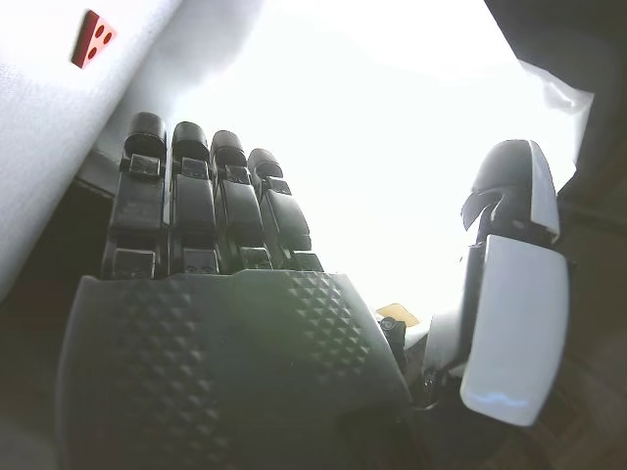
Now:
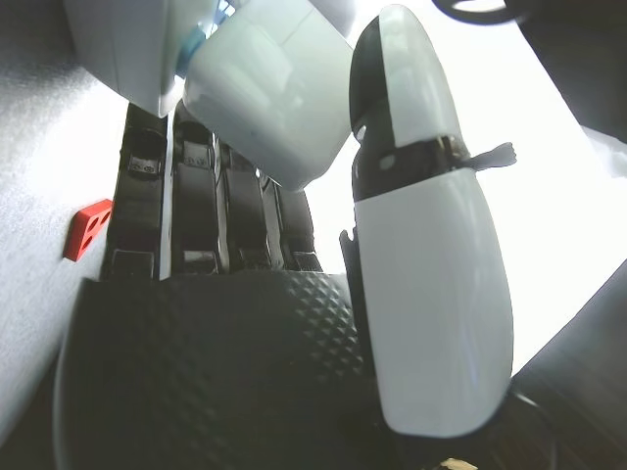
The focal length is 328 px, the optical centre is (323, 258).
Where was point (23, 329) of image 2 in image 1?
[28, 125]
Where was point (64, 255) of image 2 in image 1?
[72, 60]
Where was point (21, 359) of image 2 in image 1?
[16, 178]
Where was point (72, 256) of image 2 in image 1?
[79, 60]
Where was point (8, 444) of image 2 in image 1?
out of view
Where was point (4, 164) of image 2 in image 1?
out of view
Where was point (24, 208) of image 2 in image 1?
out of view
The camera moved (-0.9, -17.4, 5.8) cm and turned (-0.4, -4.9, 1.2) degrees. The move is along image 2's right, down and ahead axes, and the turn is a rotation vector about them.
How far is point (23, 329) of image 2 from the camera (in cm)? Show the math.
In image 1: (28, 125)
Lens distortion: too large to triangulate
Estimated depth ~ 24.8 cm
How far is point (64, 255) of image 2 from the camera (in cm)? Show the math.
In image 1: (72, 60)
Lens distortion: too large to triangulate
Estimated depth ~ 24.3 cm
